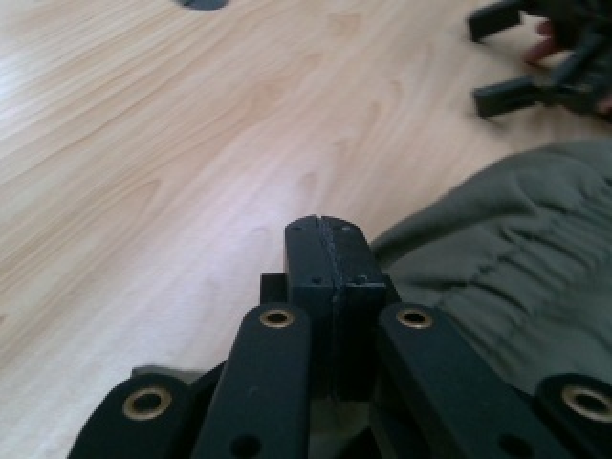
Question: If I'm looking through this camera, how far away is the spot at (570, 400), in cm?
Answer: ~5.9 cm

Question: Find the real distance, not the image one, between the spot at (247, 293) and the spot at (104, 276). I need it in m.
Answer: ~0.070 m

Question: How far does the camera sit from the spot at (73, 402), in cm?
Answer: ~16.7 cm

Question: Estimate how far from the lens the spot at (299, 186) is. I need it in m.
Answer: ~0.247 m

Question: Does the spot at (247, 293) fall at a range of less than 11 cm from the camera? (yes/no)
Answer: no

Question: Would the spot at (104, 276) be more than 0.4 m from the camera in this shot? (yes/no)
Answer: no

